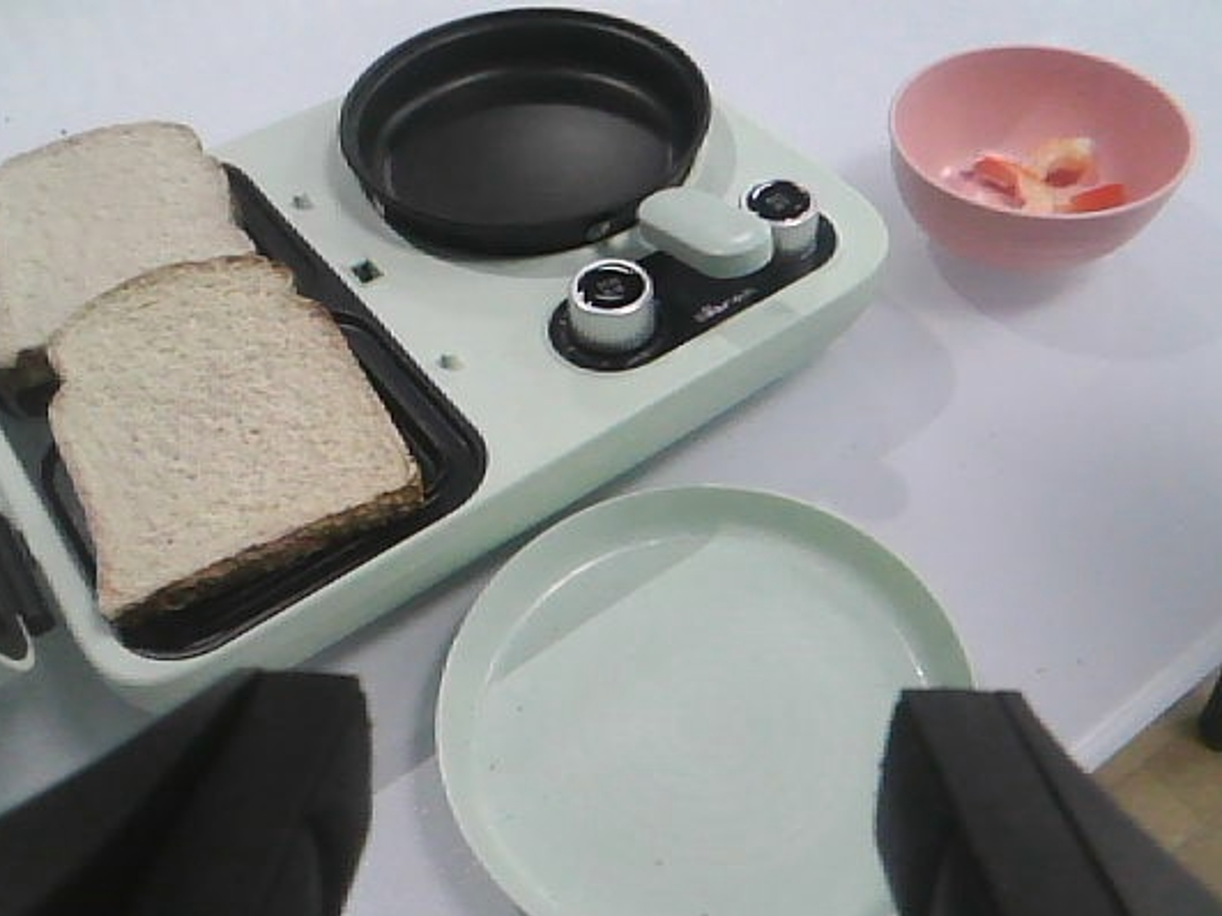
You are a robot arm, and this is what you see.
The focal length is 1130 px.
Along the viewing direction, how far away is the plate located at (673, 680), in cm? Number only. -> 41.0
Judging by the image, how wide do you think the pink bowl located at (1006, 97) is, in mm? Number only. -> 132
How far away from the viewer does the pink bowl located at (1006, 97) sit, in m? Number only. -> 0.567
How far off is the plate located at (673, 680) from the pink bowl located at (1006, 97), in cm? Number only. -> 35.3
